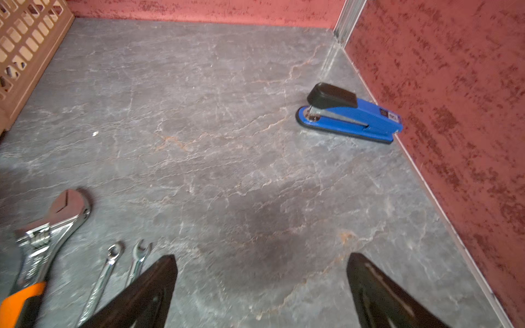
In this image, the broad open-end wrench @ column 141, row 253 sits on the gripper's left.
The gripper's remaining advance to be level with the broad open-end wrench @ column 141, row 253 is seven centimetres.
